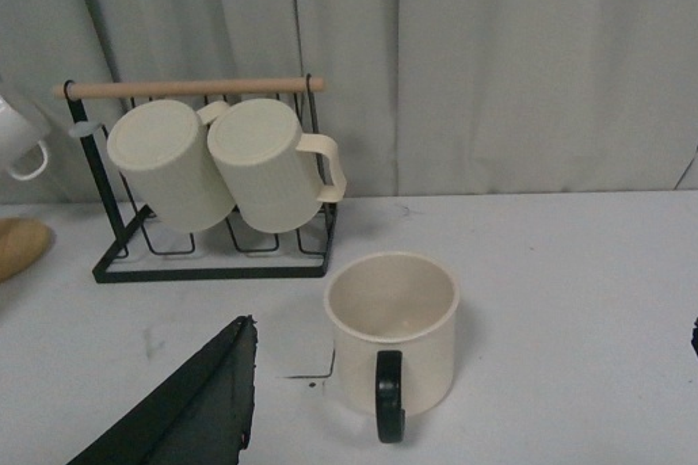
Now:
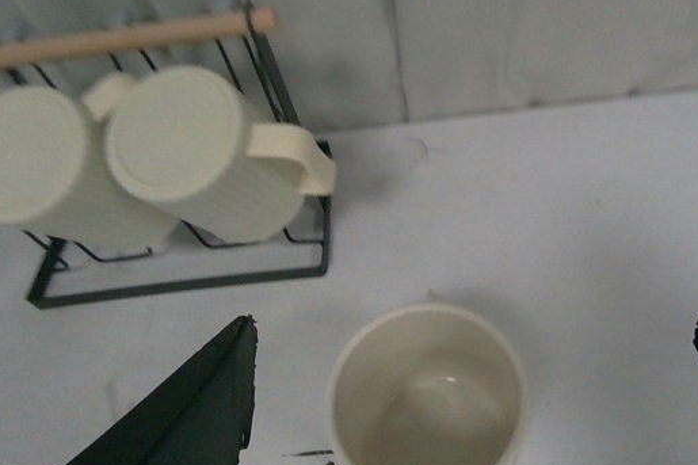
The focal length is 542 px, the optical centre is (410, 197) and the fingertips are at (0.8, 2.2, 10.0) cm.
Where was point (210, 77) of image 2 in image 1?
[281, 105]
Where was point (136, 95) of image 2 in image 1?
[232, 110]
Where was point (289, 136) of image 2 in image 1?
[323, 141]
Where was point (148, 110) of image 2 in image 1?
[239, 117]
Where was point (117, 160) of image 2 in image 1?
[214, 140]
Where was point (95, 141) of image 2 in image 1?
[200, 134]
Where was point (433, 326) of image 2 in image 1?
[402, 273]
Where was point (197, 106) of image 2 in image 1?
[270, 117]
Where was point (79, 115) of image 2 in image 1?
[196, 118]
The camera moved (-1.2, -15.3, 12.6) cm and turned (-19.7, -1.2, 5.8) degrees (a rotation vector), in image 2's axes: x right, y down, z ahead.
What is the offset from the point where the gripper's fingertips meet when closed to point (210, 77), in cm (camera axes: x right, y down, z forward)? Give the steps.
Same point in image 1: (281, 105)
Lens distortion: small
With the camera's turn undone = (281, 105) rotated by (19.7, 1.2, -5.8) degrees = (258, -90)
Parallax in y = -90 - 77 = -167 px
Pixels from centre = -90 - 197 = -287 px
Depth = (focal length * move down - pixels from centre * move ahead) / parallax = (542 * (-15.3) - (-287) * 12.6) / (-167) = (-8292.6 - (-3616.2)) / (-167) = -4676.4 / (-167) = 28.0 cm
Right of the camera = (x - centre x) * depth / focal length = (210 - 410) * 28.0 / 542 = -10.3 cm
Down from the camera = (y - centre y) * depth / focal length = (77 - 197) * 28.0 / 542 = -6.2 cm
From the fingertips = (right, down, depth) - fingertips = (-10.3, -6.2, 28.0) - (0.8, 2.2, 10.0) = (-11.1, -8.4, 18.0) cm
Is that point where the fingertips would close? no
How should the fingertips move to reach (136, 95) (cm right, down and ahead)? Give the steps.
Same point in image 1: (232, 110)
Lens distortion: small
With the camera's turn undone = (232, 110) rotated by (19.7, 1.2, -5.8) degrees = (205, -78)
Parallax in y = -78 - 95 = -173 px
Pixels from centre = -78 - 197 = -275 px
Depth = (focal length * move down - pixels from centre * move ahead) / parallax = (542 * (-15.3) - (-275) * 12.6) / (-173) = (-8292.6 - (-3465)) / (-173) = -4827.6 / (-173) = 27.9 cm
Right of the camera = (x - centre x) * depth / focal length = (136 - 410) * 27.9 / 542 = -14.1 cm
Down from the camera = (y - centre y) * depth / focal length = (95 - 197) * 27.9 / 542 = -5.3 cm
From the fingertips = (right, down, depth) - fingertips = (-14.1, -5.3, 27.9) - (0.8, 2.2, 10.0) = (-14.9, -7.5, 17.9) cm
Is that point where the fingertips would close? no
